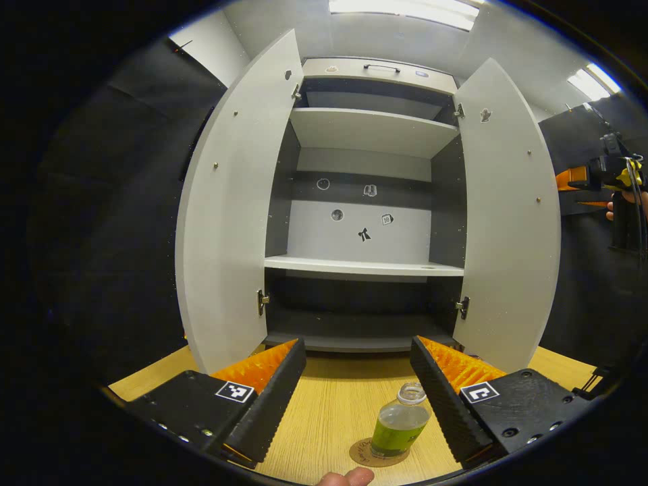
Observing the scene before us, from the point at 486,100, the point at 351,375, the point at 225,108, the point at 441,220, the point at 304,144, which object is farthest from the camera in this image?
the point at 304,144

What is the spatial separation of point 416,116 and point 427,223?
46.2cm

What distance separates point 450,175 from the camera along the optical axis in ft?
1.695

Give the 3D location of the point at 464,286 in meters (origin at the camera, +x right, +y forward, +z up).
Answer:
(0.318, 0.408, -0.115)

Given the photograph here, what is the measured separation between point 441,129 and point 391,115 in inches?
5.93

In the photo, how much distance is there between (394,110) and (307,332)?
0.843 m

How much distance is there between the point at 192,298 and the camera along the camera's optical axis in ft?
0.656

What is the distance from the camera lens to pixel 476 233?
37.9 centimetres

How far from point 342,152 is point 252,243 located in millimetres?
523

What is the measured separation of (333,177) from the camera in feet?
2.308

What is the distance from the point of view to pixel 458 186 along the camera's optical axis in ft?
1.547

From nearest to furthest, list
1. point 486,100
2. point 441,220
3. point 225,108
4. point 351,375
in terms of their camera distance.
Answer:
point 225,108, point 486,100, point 351,375, point 441,220

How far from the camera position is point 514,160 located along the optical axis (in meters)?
0.242

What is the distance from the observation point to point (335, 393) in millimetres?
387

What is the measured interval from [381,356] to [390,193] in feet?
1.990

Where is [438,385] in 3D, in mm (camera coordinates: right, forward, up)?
(54, 75, -83)

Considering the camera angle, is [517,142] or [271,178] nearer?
[517,142]

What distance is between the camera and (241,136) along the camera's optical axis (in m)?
0.273

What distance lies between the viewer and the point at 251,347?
35.0 centimetres

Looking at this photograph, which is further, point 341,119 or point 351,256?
point 351,256

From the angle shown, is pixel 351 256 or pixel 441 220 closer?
pixel 441 220

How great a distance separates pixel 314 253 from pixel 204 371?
0.572 metres

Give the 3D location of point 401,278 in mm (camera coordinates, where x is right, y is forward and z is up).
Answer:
(249, 654, -131)
